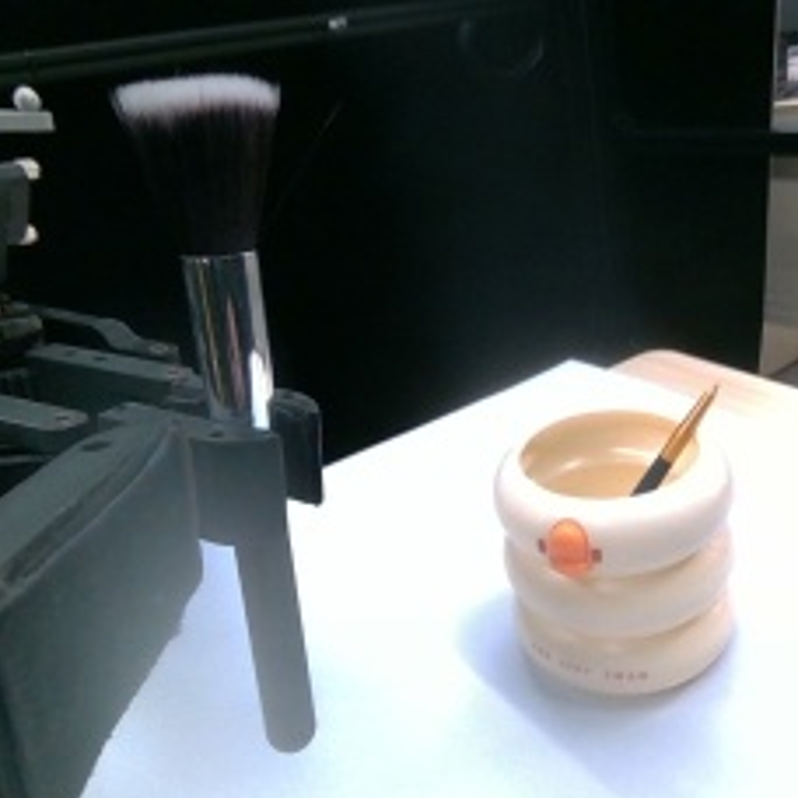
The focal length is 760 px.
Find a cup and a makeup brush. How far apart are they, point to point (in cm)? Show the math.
Cup: at (617, 558), depth ≈ 29.1 cm
Makeup brush: at (687, 425), depth ≈ 32.9 cm
Gap across the image ≈ 6.1 cm
Depth gap = 32.9 − 29.1 = 3.8 cm
Total distance = √(gap across the image² + depth gap²) = √(6.1² + 3.8²) = 7.2 cm
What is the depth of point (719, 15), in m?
1.278
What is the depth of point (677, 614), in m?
0.310
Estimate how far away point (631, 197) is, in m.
1.424
